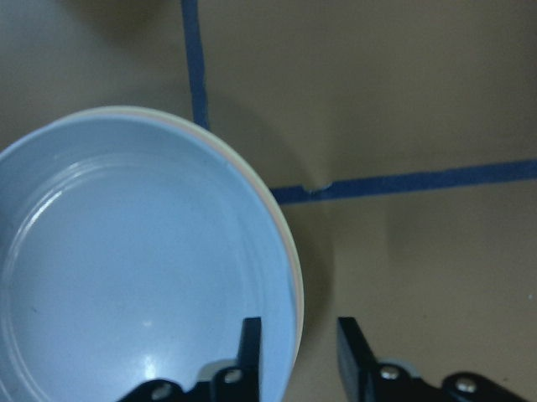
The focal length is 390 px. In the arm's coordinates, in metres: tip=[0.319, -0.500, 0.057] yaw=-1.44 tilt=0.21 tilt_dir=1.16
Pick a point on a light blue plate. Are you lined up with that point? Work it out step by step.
Light blue plate: at (144, 239)
Spot straight below the gripper: (310, 302)
Error right in the picture ≈ -0.093 m
Error up in the picture ≈ 0.036 m
Picture right, in the arm's axes = (cos(yaw), sin(yaw)) = (cos(-1.44), sin(-1.44)) = (0.130, -0.991)
Picture up, in the arm's axes = (-sin(yaw), cos(yaw)) = (0.991, 0.130)
Move = error right × picture right + error up × picture up = -0.093 × (0.130, -0.991) + 0.036 × (0.991, 0.130) = (0.024, 0.097) m
New position = tip + move = (0.319, -0.500) + (0.024, 0.097) = (0.343, -0.403) m
Length of the move = √(0.024² + 0.097²) = 0.100 m
Lined up (within 0.02 m)? 0.100 ≥ 0.02, so no
